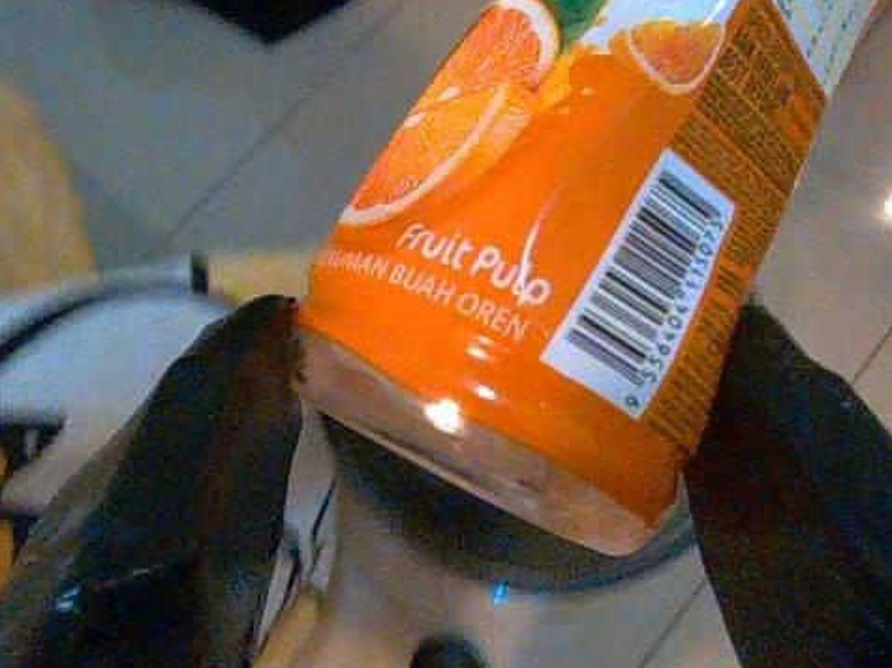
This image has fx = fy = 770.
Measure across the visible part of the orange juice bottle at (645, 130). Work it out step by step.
True span: about 4.7 cm
Edges: (456, 45), (792, 196)
Span in pixels = sqrt((792 - 456)^2 + (196 - 45)^2) = 368 px
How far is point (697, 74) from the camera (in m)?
0.088
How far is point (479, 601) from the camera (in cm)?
60.8
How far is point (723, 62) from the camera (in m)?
0.090
